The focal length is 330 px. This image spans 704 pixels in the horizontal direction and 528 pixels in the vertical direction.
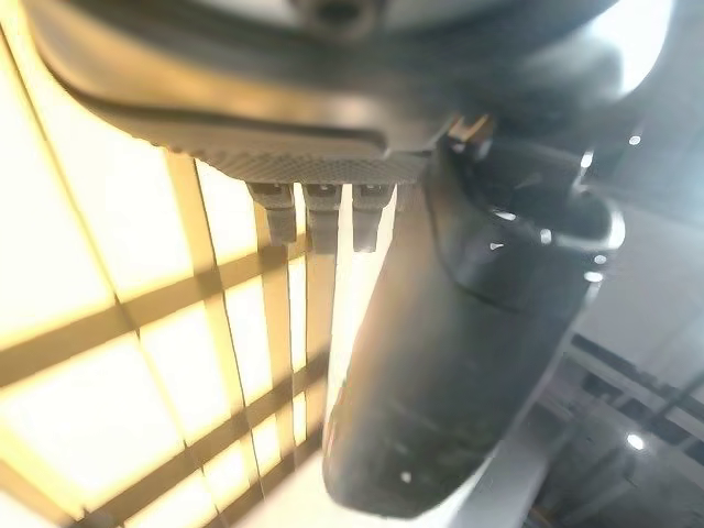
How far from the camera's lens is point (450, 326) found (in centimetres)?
6.3

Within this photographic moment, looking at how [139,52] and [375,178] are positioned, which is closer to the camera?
[139,52]

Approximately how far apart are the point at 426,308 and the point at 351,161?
0.108 ft

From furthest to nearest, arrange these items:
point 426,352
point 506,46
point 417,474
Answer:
1. point 417,474
2. point 426,352
3. point 506,46

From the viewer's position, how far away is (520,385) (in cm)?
6.6

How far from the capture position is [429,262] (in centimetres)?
6.2

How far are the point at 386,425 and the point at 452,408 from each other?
0.017m

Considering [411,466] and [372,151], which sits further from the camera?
[411,466]

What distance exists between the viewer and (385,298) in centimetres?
7.1

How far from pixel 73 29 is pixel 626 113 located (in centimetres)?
7.6

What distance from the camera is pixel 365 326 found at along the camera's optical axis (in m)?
0.078

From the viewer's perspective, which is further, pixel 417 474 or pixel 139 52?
pixel 417 474

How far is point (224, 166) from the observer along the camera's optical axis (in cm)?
7.2

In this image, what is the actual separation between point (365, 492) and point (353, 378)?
0.048 m

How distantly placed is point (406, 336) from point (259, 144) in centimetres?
4.6

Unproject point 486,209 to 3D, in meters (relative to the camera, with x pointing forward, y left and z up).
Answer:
(0.055, -0.020, 0.011)

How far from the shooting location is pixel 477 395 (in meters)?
0.067

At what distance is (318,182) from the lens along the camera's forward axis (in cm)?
7.9

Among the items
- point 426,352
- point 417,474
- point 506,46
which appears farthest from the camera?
point 417,474

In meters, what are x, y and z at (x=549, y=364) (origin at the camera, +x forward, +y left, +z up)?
(0.065, -0.036, -0.017)

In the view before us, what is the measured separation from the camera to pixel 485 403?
6.8 cm

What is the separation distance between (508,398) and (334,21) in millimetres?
70

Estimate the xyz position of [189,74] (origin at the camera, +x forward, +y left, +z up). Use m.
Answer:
(0.045, 0.024, 0.028)
